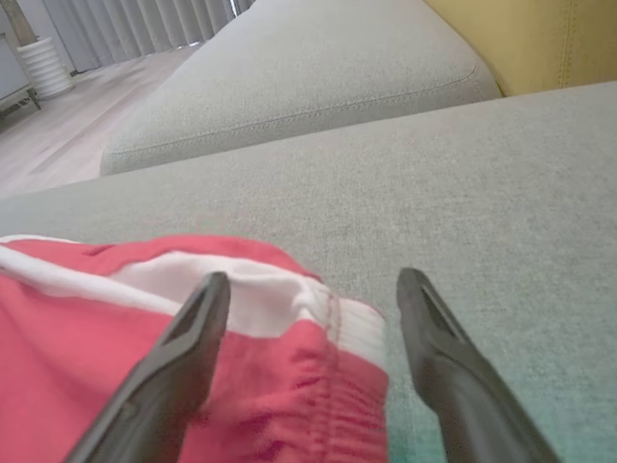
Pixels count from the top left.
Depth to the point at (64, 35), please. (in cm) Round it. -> 364 centimeters
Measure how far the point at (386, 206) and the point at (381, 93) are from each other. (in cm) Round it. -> 34 centimeters
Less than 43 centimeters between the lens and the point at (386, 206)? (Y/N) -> Y
